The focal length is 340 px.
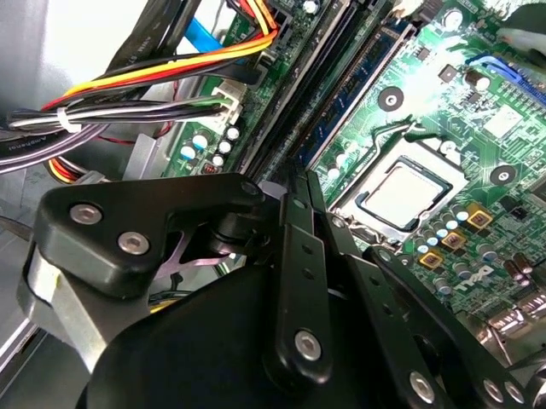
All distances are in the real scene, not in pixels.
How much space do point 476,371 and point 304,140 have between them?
0.119 meters

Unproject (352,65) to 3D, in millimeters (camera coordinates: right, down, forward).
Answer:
(36, -60, 149)

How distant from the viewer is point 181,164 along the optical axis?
19.1 cm

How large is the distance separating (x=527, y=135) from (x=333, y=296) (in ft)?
0.458

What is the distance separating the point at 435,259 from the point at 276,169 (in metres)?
0.111

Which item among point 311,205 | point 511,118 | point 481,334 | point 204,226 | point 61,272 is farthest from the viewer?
point 481,334

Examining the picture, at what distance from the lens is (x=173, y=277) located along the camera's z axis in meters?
0.257

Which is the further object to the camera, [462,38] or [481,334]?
[481,334]

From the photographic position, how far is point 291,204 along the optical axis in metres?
0.126

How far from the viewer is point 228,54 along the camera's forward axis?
4.59 inches

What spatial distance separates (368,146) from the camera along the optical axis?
0.174m

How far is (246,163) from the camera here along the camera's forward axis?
6.66 inches

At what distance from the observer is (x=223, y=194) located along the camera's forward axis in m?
0.111

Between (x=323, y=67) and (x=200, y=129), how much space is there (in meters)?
0.067

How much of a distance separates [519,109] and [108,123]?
0.588 feet

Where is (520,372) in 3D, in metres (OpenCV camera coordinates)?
(0.134, 0.092, 0.180)

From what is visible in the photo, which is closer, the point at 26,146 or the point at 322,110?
the point at 26,146

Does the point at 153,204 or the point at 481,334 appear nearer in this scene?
the point at 153,204

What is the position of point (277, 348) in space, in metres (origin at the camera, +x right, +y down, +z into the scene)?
(0.001, 0.027, 0.063)

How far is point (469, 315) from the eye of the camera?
23.6cm

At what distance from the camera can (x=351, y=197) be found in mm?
186

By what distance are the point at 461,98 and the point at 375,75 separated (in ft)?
0.147

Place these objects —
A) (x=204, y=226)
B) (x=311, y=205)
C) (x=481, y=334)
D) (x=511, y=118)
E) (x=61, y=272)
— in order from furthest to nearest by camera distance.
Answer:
(x=481, y=334) > (x=511, y=118) > (x=311, y=205) > (x=204, y=226) > (x=61, y=272)
